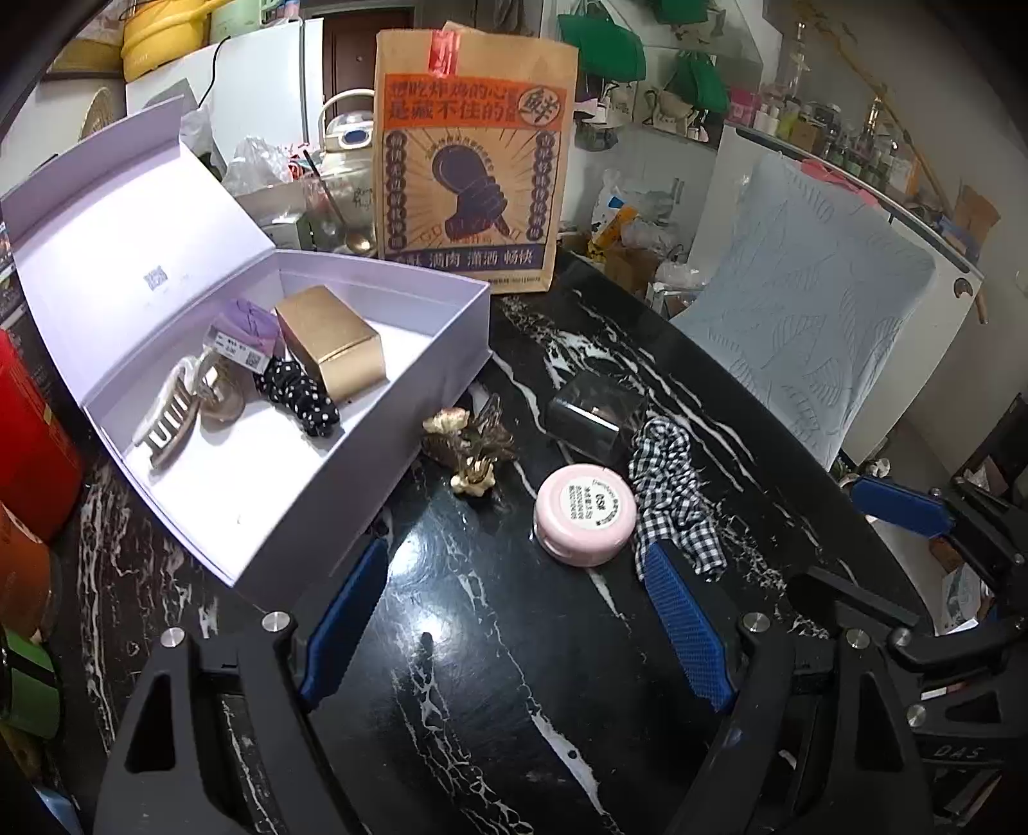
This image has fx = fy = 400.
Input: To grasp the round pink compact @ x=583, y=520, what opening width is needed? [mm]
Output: I'd put it at 48 mm.
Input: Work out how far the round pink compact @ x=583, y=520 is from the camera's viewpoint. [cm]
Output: The depth is 17.5 cm.
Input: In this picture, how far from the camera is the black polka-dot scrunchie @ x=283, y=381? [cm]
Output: About 21.4 cm from the camera.
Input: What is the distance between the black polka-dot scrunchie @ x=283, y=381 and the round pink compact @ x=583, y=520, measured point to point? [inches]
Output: Somewhere around 7.6 in.
